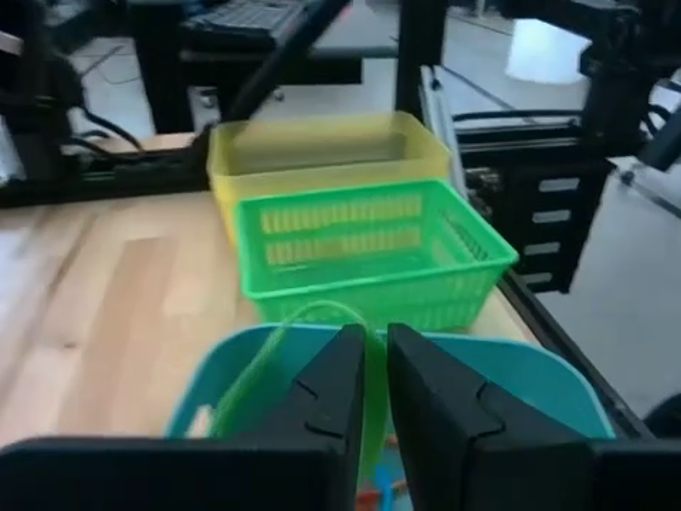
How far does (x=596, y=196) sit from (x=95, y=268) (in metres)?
0.52

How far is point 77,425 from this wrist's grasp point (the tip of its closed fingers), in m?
0.20

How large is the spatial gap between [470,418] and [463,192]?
358 millimetres

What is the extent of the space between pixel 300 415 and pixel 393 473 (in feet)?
0.52

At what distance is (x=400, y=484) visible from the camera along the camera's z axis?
19.6 cm

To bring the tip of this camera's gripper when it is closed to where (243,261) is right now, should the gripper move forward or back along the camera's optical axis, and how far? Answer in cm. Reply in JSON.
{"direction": "forward", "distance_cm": 14.2}

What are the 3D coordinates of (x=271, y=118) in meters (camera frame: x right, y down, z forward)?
(-0.064, -0.128, 0.430)

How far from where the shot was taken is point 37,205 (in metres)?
0.43

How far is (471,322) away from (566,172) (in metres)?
0.30

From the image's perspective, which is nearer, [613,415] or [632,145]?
[613,415]

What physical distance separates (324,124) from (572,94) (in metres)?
3.83

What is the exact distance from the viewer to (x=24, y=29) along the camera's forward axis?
0.864 feet

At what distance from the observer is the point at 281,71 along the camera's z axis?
40.9 cm

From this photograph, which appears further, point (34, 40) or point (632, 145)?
point (632, 145)

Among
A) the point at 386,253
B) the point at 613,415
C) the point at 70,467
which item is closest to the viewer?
the point at 70,467

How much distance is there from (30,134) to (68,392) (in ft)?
0.89

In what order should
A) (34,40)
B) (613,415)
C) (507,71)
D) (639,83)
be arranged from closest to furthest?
(613,415), (34,40), (639,83), (507,71)

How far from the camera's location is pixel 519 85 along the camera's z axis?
12.205ft

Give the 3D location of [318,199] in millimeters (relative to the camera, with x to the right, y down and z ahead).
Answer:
(-15, -39, 322)

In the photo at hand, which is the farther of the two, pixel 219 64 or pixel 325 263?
pixel 219 64

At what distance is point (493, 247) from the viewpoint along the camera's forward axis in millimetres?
270

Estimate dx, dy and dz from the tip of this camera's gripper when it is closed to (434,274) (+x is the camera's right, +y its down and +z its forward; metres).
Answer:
(0.041, -0.010, 0.135)

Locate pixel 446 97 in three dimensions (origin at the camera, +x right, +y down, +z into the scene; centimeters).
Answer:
(9.7, -14.5, 42.2)

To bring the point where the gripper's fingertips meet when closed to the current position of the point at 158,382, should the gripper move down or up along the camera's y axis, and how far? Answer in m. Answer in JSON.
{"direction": "down", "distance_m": 0.051}

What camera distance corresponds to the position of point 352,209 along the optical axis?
13.04 inches

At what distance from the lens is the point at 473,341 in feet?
0.64

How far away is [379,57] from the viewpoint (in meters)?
0.76
